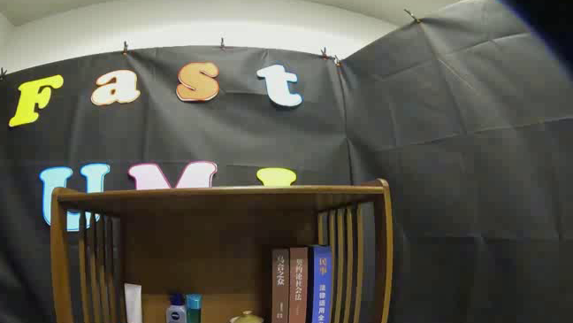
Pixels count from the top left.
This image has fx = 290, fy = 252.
Question: Camera distance of the point at (6, 136)?
a. 18.6 inches
b. 36.6 inches
Answer: b. 36.6 inches

Question: From the viewpoint of this shot, is the point at (107, 114) under 61 inches away?
a. Yes
b. No
Answer: a. Yes

Question: Checking: how far is the point at (352, 254) from my camera right now?
a. 22.9 inches
b. 32.9 inches
c. 15.9 inches
Answer: a. 22.9 inches

Question: The point at (157, 133) or the point at (164, 199), which one's closer?
a. the point at (164, 199)
b. the point at (157, 133)
Answer: a. the point at (164, 199)

Question: Camera-to-point at (174, 57) range?
a. 160.5 inches
b. 55.0 inches
c. 94.0 inches
d. 32.2 inches
Answer: b. 55.0 inches

Question: How far apart are the point at (178, 118) and the point at (157, 133) in real space, point to point?
a. 4.9 inches
b. 7.7 inches
Answer: a. 4.9 inches

Question: The point at (178, 118) — depth?
a. 106.6 inches
b. 48.6 inches
c. 72.0 inches
Answer: b. 48.6 inches

